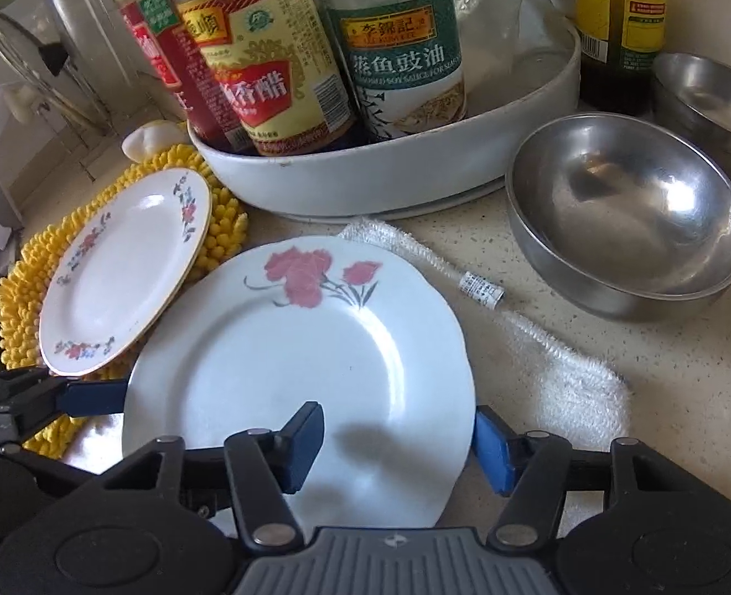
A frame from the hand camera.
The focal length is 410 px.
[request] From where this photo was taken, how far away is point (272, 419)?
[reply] 7 inches
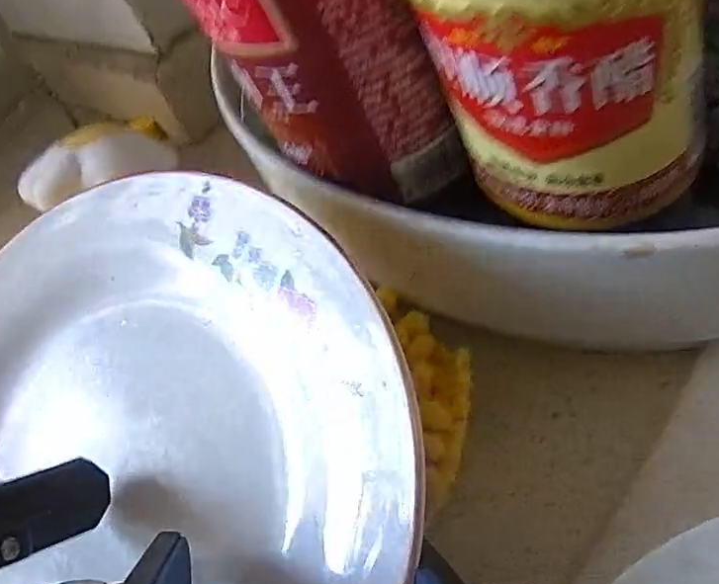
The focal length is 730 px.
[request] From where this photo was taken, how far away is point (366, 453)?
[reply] 5 inches
